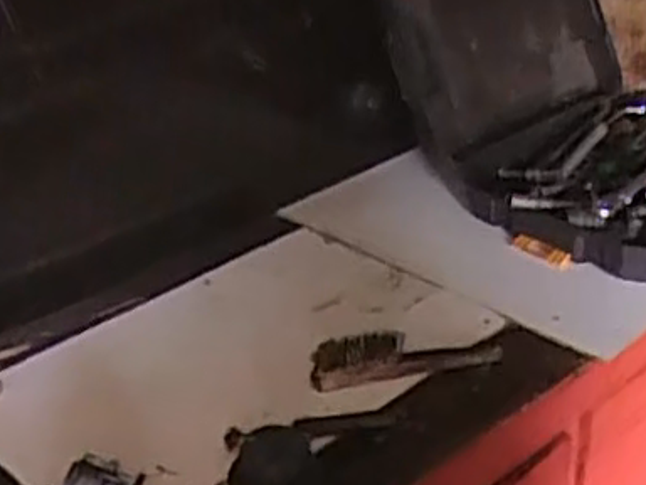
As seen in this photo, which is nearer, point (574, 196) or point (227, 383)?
point (227, 383)

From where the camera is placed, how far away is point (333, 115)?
149.6 cm

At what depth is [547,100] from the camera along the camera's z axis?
64.05 inches

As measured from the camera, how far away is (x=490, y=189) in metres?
1.416

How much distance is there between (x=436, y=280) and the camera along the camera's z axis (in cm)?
127.8

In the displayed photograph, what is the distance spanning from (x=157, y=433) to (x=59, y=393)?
0.111 meters

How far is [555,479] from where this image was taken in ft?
3.985

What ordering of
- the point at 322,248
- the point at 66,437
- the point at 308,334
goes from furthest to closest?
the point at 322,248 > the point at 308,334 > the point at 66,437

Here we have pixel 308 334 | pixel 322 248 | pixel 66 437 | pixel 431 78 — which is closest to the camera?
pixel 66 437

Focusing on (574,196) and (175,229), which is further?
(175,229)

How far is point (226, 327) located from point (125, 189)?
418 millimetres

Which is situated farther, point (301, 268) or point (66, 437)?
point (301, 268)

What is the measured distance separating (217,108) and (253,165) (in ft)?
0.385

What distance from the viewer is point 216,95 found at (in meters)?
1.444

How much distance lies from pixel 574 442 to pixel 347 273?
1.152 feet

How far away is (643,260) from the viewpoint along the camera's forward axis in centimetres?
123.5

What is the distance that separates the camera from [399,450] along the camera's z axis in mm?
1003

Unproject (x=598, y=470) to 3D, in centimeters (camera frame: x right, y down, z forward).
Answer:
(35.4, 29.4, 128.3)

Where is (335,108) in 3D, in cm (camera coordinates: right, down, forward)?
(1.9, -19.6, 148.6)

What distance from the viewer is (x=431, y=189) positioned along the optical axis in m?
1.419

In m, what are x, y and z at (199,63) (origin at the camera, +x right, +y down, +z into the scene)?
(-0.164, -0.241, 1.383)

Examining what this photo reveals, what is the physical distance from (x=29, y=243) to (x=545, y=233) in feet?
2.074

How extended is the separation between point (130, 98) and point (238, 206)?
10.39 inches
